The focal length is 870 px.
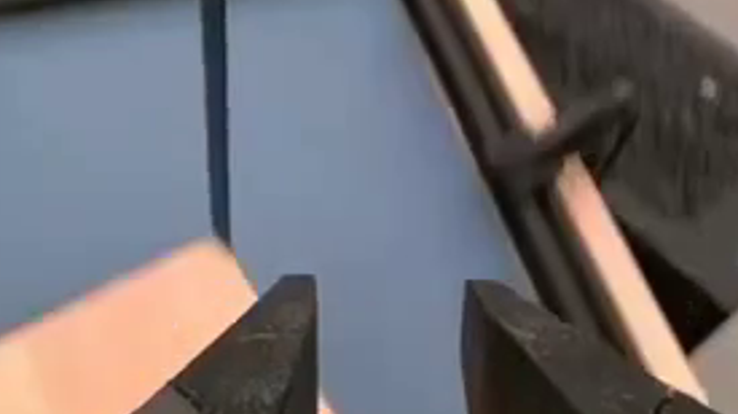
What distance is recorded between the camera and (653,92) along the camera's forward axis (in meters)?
0.751

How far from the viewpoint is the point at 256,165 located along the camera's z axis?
366 millimetres

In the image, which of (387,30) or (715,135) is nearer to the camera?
(387,30)

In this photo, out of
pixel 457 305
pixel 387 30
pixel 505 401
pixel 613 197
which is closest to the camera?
pixel 505 401

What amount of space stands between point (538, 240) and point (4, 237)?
0.214m

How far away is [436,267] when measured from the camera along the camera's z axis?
0.350 meters

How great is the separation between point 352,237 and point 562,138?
9.4 centimetres

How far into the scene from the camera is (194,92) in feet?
1.270

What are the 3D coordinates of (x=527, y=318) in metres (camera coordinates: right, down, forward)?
(0.016, 0.011, 0.093)

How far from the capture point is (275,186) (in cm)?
36.1

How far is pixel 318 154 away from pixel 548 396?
30.1cm

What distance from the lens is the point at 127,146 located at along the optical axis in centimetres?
36.8

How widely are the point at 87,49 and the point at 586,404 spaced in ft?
1.197

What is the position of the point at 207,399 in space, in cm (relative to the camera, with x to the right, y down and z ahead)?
(-1.3, 1.6, 7.3)

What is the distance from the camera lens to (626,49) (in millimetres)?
771

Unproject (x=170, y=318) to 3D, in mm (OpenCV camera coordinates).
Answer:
(-65, 36, 283)

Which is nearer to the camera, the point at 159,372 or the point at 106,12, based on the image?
the point at 159,372

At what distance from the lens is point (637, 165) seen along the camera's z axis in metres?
0.708

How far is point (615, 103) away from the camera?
1.190 ft

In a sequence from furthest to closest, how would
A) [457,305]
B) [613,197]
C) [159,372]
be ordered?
[613,197] > [457,305] > [159,372]

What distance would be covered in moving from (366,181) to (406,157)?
2.2 centimetres

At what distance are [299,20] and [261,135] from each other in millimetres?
70

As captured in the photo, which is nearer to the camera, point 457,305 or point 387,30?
point 457,305
